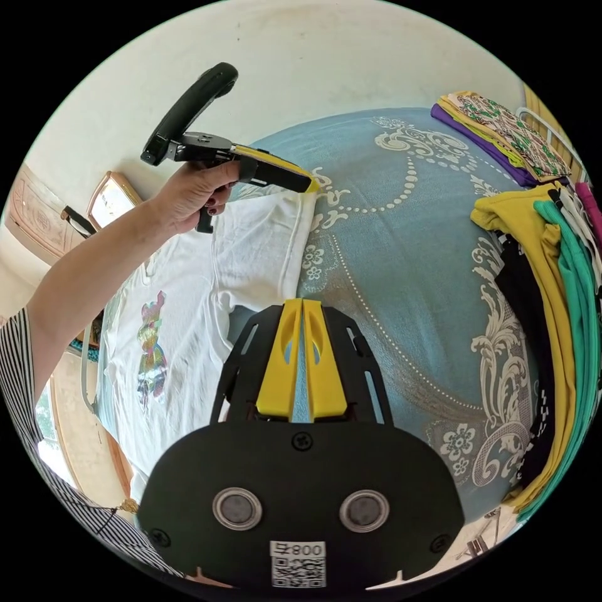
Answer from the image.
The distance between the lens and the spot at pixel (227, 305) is 217 millimeters.
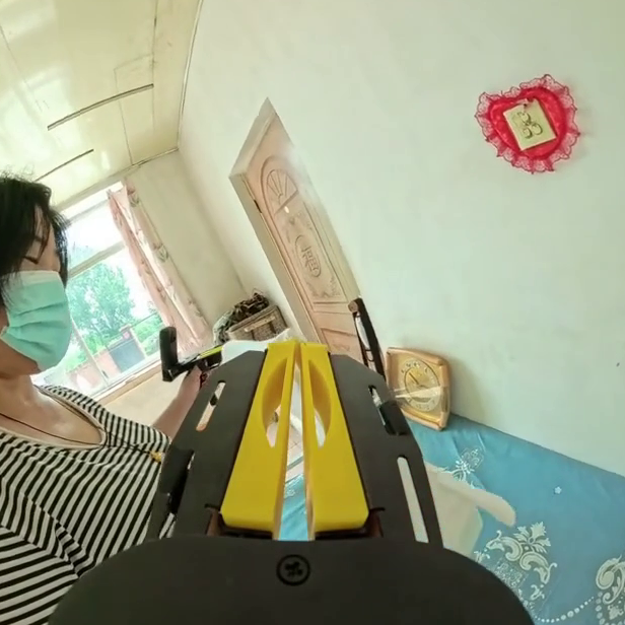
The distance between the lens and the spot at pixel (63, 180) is 1963 millimeters.
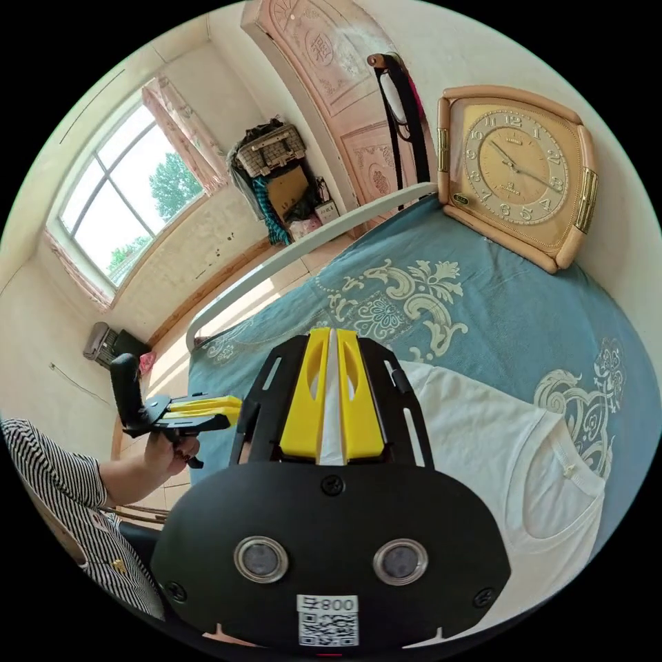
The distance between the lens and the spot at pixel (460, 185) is 326 millimeters.
